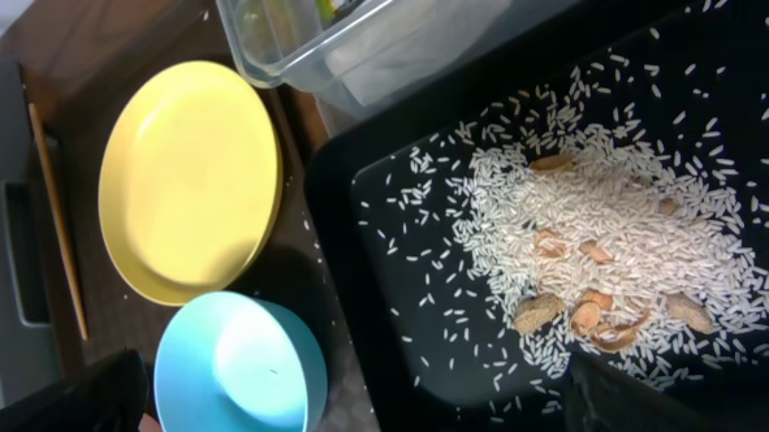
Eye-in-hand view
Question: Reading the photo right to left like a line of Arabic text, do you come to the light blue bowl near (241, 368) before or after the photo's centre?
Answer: after

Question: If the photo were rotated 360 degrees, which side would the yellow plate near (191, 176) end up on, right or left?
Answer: left

